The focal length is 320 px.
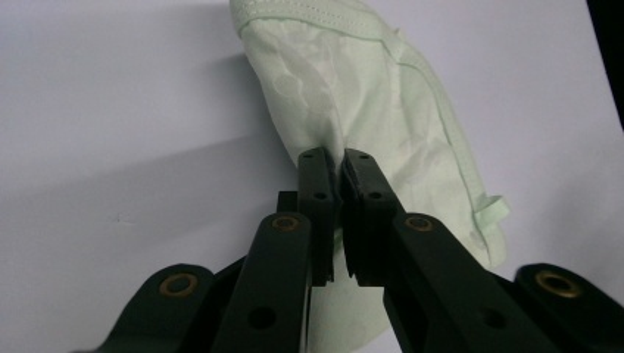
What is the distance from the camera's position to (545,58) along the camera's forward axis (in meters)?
0.240

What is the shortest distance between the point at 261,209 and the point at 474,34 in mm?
177

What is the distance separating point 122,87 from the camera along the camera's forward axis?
0.338 feet

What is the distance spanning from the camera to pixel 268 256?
6.4 centimetres

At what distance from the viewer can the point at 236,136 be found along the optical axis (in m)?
0.120

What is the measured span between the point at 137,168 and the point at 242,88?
0.155 ft

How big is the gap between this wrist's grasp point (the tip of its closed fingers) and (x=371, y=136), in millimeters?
23

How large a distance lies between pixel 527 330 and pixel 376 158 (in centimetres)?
7.8

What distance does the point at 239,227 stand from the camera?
4.58 inches

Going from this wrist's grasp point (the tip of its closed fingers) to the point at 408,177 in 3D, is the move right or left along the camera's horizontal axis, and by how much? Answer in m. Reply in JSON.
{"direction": "right", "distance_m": 0.028}

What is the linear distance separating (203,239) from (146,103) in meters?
0.049

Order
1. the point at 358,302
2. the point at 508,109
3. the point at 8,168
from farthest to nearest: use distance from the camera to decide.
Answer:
the point at 508,109
the point at 358,302
the point at 8,168

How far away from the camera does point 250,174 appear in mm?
121

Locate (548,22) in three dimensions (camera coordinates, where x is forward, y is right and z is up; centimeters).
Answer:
(24.8, 18.5, 12.1)

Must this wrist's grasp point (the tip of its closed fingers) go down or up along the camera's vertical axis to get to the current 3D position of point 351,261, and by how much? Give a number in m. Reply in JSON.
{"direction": "down", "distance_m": 0.022}

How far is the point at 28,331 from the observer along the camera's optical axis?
8.6cm

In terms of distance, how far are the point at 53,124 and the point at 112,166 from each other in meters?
0.020

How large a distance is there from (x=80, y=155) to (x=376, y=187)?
89 mm

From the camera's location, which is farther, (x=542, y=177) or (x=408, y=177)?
(x=542, y=177)

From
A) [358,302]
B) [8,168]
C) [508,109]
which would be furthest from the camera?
[508,109]

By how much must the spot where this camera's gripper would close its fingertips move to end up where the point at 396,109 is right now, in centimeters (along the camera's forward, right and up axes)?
(1.9, 2.5, 2.9)

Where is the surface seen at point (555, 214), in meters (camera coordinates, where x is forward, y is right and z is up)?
(0.223, 0.172, -0.026)

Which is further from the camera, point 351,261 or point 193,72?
point 193,72

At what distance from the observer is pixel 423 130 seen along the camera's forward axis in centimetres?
13.7

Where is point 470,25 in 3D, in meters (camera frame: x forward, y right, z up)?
(0.198, 0.099, 0.094)

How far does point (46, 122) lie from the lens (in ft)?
0.304

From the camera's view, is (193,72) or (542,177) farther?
(542,177)
